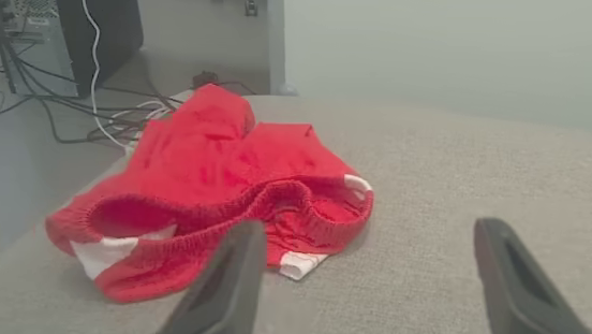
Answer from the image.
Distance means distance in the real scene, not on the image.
- Measure point (575, 49) to point (398, 59), straight line. Spell it out.
- Eleven inches
- If you measured from the camera, how much farther would point (31, 24) be than point (518, 113)? Spell it out.
- Twenty-seven inches
- How much distance separates the camera from point (131, 213)? Spell it out.
- Twelve inches
- Say the depth of point (2, 25). Spell it out.
- Sixty inches
- Verify: point (575, 49) has smaller depth from the camera than point (426, 125). (Y/N)
- N
